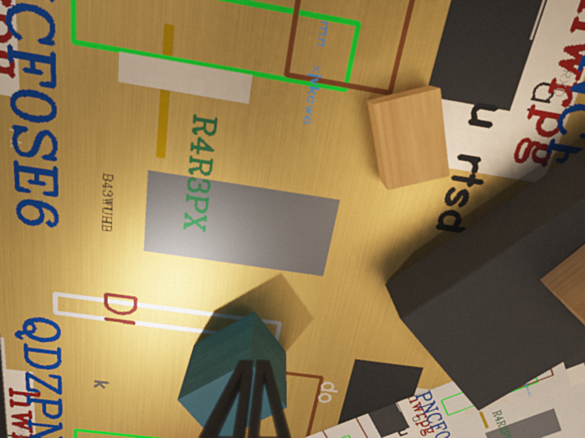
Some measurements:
Estimate how far from the lens the point at (447, 301) is.
=> 21.1 centimeters
Given 50 centimeters, is the point at (439, 347) nearer the camera than that? Write 1 for yes and 0 for no.
=> 1
i need the depth for the block @ (409, 137)
=> 20.1 centimeters
Can you see whether the point at (208, 204) or the point at (388, 412) is farther from the camera?
=> The point at (388, 412)
Estimate the distance from the camera to the box @ (500, 290).
=> 20.9 centimeters
Does the point at (282, 92) lie beyond 31 centimeters of the camera? Write 1 for yes and 0 for no.
=> 0
Distance of the block @ (409, 137) relative to the point at (282, 92)?
=> 6.3 centimeters
